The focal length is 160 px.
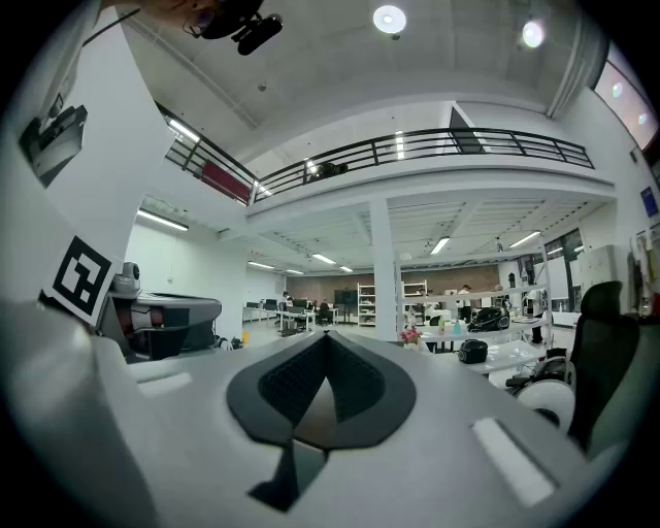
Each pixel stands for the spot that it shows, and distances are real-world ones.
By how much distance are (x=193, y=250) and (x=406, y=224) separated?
439.5 centimetres

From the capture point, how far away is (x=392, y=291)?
148.0cm

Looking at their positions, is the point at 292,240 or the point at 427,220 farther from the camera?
the point at 292,240

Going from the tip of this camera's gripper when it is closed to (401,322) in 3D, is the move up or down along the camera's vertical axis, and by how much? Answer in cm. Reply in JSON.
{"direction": "down", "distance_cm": 57.8}

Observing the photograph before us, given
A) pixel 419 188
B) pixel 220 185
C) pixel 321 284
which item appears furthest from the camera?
pixel 321 284

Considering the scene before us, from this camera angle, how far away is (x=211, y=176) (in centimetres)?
222.1

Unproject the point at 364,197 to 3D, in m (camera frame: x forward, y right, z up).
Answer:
(1.786, 0.417, 0.752)

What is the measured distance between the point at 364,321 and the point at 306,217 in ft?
15.471

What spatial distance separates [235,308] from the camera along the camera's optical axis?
11.576ft

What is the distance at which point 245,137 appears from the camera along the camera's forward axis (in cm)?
321.9

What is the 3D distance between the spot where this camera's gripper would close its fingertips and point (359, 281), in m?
5.253

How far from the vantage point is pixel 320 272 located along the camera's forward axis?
5582 millimetres

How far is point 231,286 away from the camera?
3501 mm

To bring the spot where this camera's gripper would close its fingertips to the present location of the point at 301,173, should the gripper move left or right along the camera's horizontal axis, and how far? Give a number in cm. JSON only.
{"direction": "left", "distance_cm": 51.3}

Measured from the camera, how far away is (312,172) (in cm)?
245.8

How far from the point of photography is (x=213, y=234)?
3.123 m

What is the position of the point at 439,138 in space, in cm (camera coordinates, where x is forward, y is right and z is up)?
(169.7, 165.4, 182.3)

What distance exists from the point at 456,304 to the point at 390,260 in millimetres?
4772

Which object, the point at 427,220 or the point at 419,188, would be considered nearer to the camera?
the point at 419,188

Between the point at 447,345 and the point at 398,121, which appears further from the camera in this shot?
the point at 398,121

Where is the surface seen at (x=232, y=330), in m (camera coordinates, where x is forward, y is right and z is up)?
(3.346, -2.449, -1.786)

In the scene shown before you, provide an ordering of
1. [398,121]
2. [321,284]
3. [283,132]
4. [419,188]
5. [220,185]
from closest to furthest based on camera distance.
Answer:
[419,188], [220,185], [283,132], [398,121], [321,284]

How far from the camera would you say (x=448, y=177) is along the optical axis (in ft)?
4.661

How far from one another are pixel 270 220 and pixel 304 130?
2.248 m

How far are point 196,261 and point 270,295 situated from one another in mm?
3222

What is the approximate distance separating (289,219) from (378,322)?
1823mm

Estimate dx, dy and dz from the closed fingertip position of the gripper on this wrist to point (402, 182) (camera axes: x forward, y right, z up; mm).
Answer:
(1522, 863, 968)
